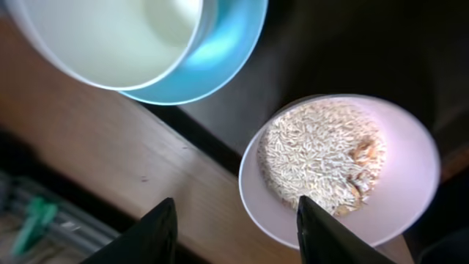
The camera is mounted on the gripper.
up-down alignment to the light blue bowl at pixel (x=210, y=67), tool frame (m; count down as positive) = -0.04
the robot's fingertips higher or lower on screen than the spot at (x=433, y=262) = higher
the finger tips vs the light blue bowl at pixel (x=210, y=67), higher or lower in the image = lower
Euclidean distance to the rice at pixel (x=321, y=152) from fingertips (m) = 0.12
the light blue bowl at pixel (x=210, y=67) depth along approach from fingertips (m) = 0.09
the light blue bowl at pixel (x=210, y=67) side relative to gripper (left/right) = left
